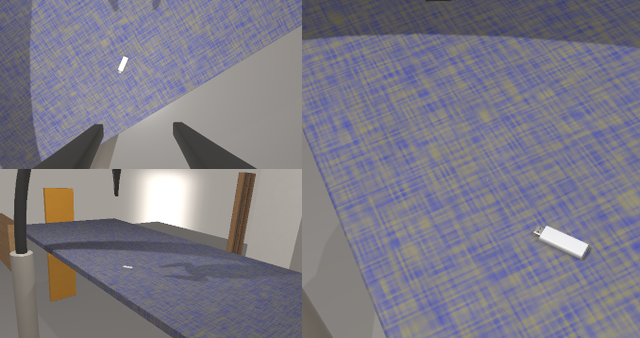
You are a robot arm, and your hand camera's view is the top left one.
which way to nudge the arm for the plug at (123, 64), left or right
left
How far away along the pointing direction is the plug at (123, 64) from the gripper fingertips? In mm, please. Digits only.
290
